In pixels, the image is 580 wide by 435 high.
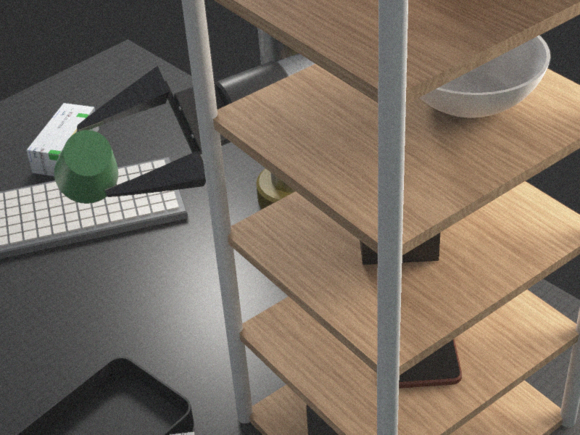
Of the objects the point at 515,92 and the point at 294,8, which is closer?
the point at 294,8

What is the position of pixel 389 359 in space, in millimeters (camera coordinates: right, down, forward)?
(76, 109, 792)

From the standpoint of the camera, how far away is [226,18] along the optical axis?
134.28 inches

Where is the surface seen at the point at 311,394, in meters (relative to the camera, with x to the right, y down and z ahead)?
(0.020, 0.166, 0.973)

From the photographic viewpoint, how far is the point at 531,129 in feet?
2.73

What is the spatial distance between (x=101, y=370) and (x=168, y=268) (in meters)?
0.20

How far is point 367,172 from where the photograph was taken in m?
0.80

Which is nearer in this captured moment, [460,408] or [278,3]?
[278,3]

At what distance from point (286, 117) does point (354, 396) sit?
0.28m

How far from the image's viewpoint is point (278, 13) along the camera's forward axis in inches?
28.93

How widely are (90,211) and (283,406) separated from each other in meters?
0.43

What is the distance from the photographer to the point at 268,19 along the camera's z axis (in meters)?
0.73

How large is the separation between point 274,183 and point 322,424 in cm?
40.9

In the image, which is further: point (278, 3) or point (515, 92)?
point (515, 92)

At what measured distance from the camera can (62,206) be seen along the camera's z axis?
141.0 centimetres

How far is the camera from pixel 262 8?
2.433ft

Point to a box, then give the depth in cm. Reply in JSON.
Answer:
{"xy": [56, 137], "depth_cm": 148.5}

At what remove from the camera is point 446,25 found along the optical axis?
0.71 metres
